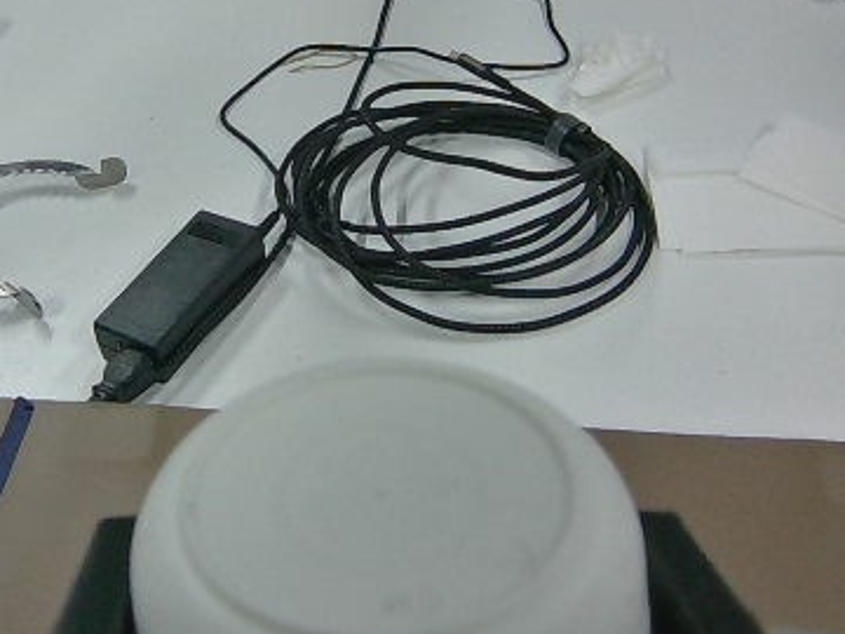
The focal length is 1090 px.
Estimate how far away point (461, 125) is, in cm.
73.9
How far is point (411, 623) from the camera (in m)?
0.110
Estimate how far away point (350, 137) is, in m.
0.743
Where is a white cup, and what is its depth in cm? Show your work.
Location: (386, 548)
Endpoints: (132, 549), (641, 549)
Size in the image = 641 - 132 = 509 px
Actual size ~ 5.7 cm
Depth = focal length * actual size / size in the image = 1090 * 5.7 / 509 = 12.2 cm
